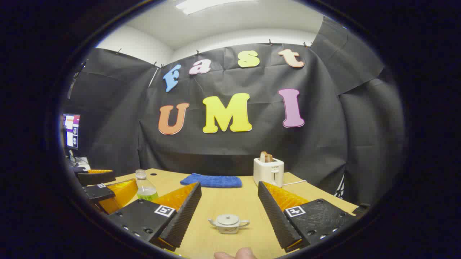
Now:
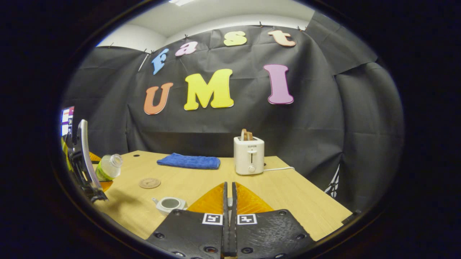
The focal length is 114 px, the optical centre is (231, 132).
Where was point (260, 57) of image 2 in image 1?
[273, 80]
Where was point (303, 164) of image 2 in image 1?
[313, 177]
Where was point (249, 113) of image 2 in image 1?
[266, 136]
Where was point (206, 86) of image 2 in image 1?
[224, 110]
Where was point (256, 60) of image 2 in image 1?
[270, 84]
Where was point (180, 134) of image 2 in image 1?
[199, 155]
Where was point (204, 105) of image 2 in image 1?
[223, 129]
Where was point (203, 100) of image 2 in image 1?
[222, 124]
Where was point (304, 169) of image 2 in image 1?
[314, 181]
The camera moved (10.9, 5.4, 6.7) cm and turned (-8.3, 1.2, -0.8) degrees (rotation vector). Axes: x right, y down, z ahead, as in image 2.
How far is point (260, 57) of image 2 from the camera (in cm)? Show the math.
Same point in image 1: (273, 80)
Lens distortion: too large to triangulate
Depth by eye ≈ 63.2 cm
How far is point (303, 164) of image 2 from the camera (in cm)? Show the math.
Same point in image 1: (313, 177)
Lens distortion: too large to triangulate
Depth by eye ≈ 60.5 cm
